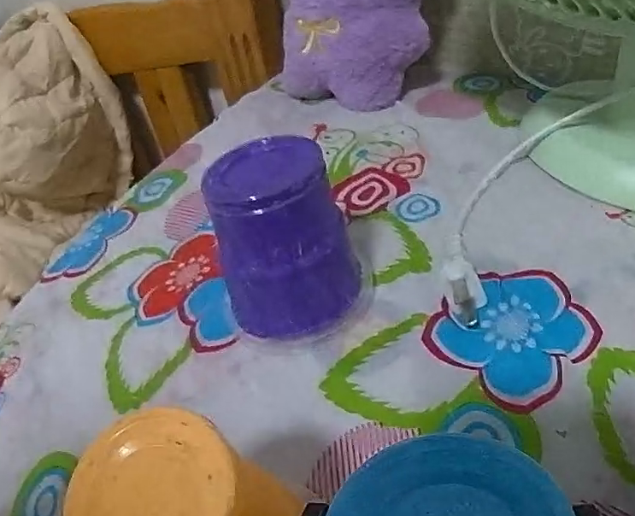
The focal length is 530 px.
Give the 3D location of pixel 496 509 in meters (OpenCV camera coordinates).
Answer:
(0.034, 0.049, 0.089)

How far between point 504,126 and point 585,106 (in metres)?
0.074

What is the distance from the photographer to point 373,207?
12.54 inches

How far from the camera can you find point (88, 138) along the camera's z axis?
651 millimetres

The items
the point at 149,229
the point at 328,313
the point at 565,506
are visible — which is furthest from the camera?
the point at 149,229

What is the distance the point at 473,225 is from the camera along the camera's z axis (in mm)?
288

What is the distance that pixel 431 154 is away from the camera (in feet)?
1.165

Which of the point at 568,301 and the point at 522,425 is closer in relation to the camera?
the point at 522,425

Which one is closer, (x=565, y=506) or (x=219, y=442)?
(x=565, y=506)

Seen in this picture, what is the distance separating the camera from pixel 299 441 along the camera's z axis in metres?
0.206

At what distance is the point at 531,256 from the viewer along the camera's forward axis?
25.9 cm

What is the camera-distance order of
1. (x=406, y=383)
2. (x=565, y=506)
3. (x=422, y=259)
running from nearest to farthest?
(x=565, y=506) < (x=406, y=383) < (x=422, y=259)

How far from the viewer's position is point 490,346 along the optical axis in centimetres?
22.1

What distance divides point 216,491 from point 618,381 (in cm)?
17.1

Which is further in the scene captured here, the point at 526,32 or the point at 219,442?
the point at 526,32

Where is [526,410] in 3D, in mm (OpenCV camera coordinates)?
(83, 60, 192)

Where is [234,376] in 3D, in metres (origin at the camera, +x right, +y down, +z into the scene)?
(-0.040, 0.054, 0.242)

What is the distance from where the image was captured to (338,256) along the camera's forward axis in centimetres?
23.3

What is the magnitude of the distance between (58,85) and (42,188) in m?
0.141

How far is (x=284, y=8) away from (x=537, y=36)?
0.872ft

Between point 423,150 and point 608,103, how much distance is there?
0.433ft

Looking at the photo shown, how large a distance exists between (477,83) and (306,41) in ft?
0.501

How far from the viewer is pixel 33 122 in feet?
1.851
